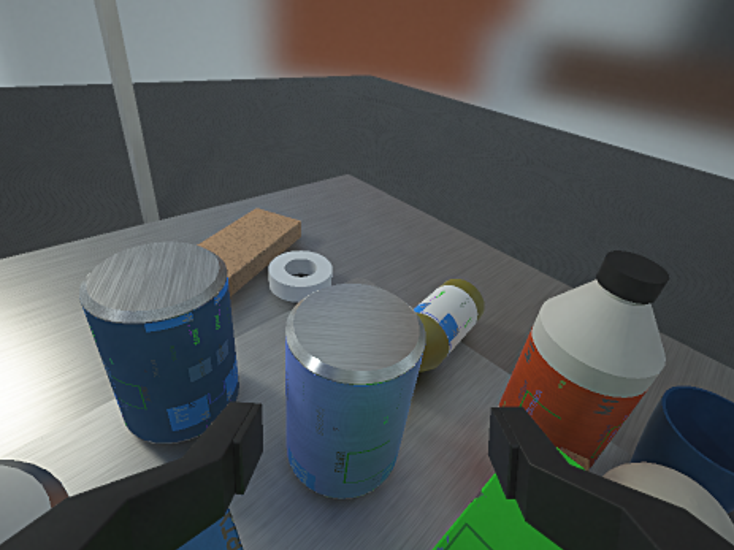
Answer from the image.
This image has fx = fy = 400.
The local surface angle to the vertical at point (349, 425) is 0°.
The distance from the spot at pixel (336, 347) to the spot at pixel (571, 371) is 128 millimetres.
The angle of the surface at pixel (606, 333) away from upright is 35°.
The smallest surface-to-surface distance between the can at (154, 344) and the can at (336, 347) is 43 millimetres.
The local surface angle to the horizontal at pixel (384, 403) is 90°.
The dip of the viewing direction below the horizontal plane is 35°.
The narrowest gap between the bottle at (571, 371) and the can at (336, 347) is 71 millimetres.
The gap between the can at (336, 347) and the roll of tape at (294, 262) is 113 millimetres.
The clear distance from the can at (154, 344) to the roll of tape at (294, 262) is 89 millimetres.
